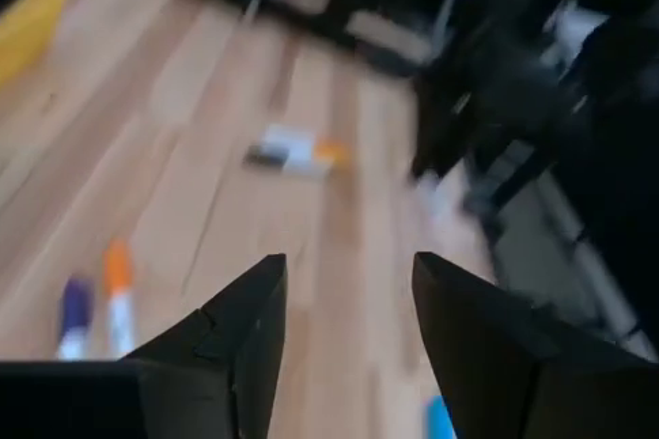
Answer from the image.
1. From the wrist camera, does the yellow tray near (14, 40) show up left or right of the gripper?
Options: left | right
left
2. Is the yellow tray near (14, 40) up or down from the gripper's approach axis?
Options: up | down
up
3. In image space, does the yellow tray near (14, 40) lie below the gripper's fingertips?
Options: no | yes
no
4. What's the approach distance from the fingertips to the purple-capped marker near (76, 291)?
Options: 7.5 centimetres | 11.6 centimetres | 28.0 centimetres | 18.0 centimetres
11.6 centimetres
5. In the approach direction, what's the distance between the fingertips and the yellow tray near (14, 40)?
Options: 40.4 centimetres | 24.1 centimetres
24.1 centimetres
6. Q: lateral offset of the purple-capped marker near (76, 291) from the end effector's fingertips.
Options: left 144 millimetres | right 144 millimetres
left 144 millimetres
